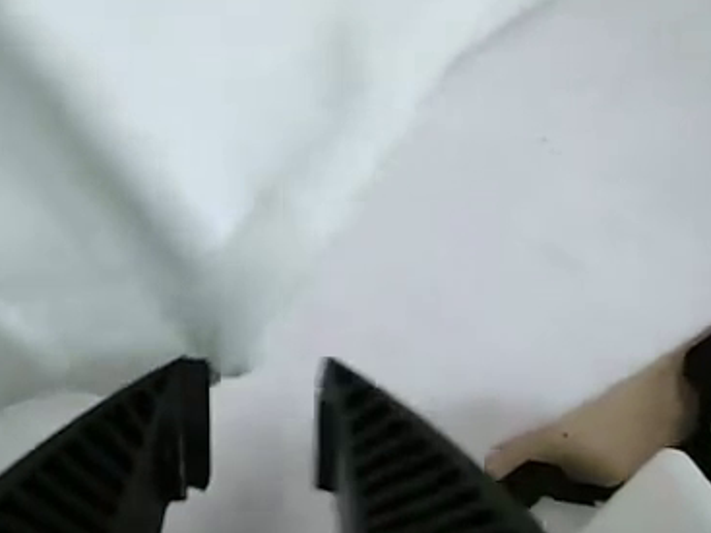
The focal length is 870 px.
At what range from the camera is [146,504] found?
4.30 inches

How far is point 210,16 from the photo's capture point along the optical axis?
0.139 metres

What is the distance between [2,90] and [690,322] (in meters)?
0.146

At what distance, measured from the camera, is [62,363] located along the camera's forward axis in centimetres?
15.9

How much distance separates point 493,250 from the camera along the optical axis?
0.575ft

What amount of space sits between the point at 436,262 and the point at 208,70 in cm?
6.0

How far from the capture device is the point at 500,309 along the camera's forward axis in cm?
18.2

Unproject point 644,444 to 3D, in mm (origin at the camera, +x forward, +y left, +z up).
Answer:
(216, -67, -42)

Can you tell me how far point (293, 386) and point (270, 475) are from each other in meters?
0.024

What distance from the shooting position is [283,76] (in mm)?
145

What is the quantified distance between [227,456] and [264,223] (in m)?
0.060

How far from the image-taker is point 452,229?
0.560 ft

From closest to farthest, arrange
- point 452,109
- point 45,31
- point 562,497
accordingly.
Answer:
1. point 45,31
2. point 452,109
3. point 562,497

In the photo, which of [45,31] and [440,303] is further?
[440,303]

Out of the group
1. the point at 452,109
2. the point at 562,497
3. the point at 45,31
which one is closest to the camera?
the point at 45,31

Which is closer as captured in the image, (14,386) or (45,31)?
(45,31)

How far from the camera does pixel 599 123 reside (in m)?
0.166

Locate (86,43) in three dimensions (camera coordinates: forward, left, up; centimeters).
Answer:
(13.3, 4.2, 3.5)

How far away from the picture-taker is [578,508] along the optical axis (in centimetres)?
20.9

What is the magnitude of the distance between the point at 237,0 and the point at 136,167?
3.2 cm

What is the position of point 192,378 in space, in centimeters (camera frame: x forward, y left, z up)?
(12.9, 2.4, -1.7)

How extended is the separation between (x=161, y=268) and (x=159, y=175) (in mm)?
18
